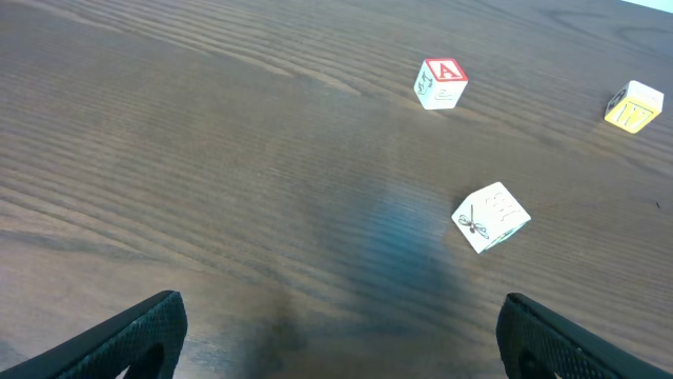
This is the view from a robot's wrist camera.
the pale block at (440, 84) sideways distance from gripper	Right: 8.2 cm.
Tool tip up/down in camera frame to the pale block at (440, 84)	Up.
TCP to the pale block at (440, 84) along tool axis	21.5 cm.
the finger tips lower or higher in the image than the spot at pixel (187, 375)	Higher.
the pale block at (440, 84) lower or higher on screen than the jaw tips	Higher.
